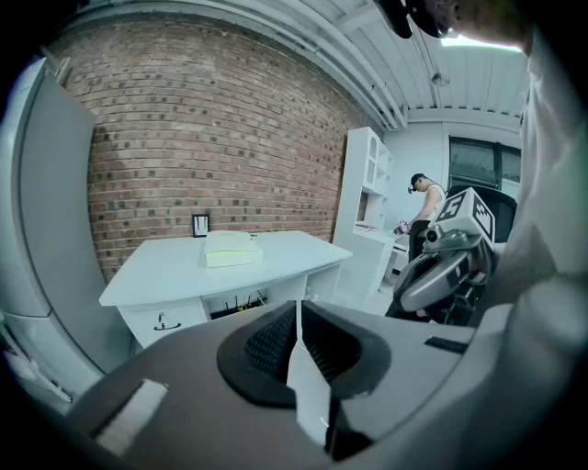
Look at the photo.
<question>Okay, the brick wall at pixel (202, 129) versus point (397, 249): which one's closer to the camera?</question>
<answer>The brick wall at pixel (202, 129).</answer>
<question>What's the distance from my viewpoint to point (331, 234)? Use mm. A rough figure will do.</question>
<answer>1743 millimetres.</answer>
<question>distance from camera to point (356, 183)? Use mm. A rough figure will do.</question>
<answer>1372 millimetres.</answer>
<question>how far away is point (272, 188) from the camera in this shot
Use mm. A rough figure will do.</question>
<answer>1091 millimetres.</answer>
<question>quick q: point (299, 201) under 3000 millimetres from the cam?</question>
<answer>Yes.</answer>
